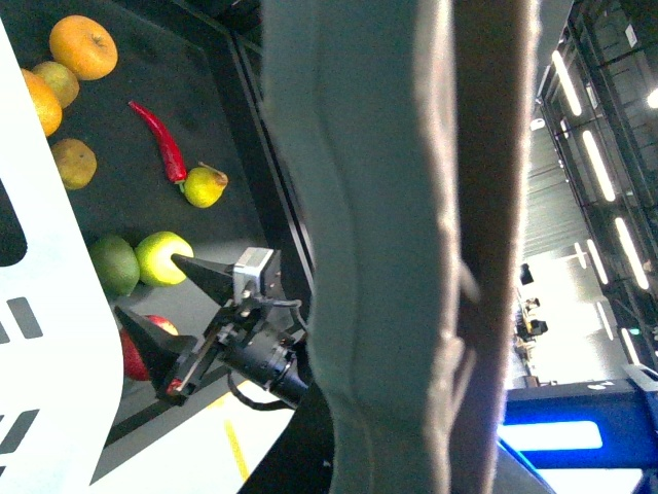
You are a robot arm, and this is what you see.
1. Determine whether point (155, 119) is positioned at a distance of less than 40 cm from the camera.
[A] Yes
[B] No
B
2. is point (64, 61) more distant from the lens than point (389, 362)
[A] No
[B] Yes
B
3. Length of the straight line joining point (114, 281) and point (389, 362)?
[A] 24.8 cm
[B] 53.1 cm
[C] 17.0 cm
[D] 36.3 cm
B
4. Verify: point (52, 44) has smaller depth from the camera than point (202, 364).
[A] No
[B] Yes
A
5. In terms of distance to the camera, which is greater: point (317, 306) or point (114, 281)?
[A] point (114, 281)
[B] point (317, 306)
A
